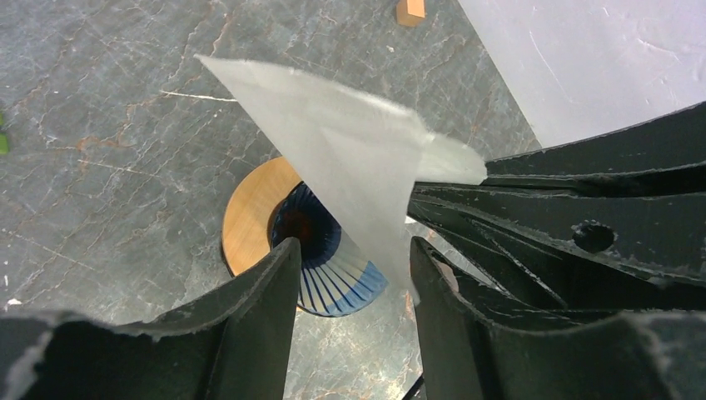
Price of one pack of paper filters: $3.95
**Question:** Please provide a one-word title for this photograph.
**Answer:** Gripping

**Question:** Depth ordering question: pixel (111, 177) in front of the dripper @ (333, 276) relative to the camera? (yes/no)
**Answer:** No.

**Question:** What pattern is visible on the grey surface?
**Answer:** Marble-like veins

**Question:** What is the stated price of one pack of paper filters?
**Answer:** The stated price is $3.95.

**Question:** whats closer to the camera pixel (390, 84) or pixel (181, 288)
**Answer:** Pixel (181, 288).

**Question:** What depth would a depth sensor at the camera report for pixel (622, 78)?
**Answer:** 0.460 m.

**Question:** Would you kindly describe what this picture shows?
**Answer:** A black gripper holds a thin white sheet above a ribbed, bluish cone with a light wooden ring, which rests on a grey veined surface.

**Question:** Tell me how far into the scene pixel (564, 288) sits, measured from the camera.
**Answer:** 0.123 m.

